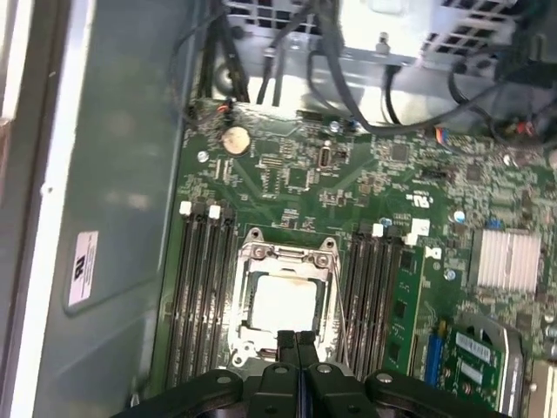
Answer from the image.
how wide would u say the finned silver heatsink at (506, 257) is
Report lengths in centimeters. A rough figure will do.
About 5 cm
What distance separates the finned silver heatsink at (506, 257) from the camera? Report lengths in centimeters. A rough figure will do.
About 25 cm
